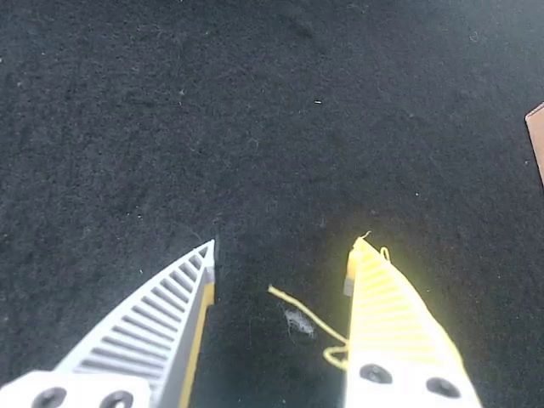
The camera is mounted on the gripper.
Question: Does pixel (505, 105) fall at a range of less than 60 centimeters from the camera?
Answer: yes

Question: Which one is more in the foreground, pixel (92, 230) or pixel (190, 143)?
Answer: pixel (92, 230)

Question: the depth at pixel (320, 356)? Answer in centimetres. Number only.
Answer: 16.8

